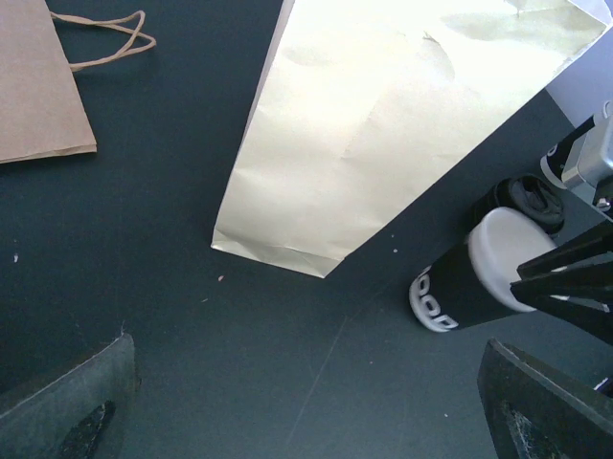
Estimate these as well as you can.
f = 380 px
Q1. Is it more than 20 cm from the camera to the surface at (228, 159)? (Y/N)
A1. Y

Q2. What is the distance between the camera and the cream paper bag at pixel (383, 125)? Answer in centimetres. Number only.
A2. 19.2

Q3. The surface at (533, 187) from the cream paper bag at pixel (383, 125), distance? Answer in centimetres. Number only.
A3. 33.4

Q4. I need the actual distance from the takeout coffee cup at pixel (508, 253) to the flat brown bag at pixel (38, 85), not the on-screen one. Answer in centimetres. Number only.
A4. 41.4

